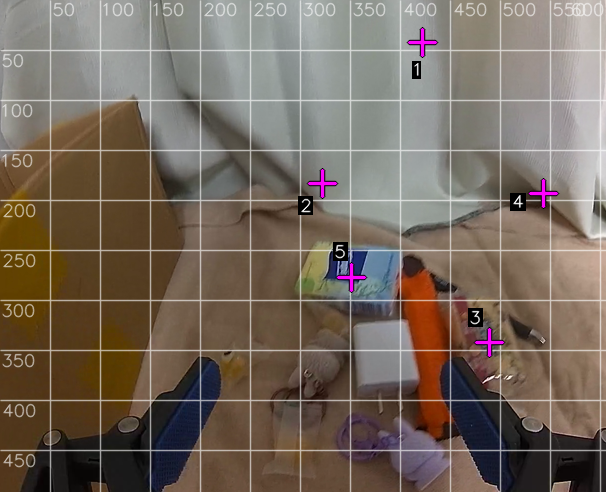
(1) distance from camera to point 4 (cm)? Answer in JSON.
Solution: {"result_cm": 24.2}
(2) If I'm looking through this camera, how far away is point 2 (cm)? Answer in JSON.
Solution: {"result_cm": 30.1}
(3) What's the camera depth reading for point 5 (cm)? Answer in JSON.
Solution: {"result_cm": 21.6}
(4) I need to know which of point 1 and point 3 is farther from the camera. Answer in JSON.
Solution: {"result": "point 1"}
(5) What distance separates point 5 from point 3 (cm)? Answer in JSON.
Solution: {"result_cm": 10.5}
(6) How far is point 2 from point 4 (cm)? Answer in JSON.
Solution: {"result_cm": 23.1}
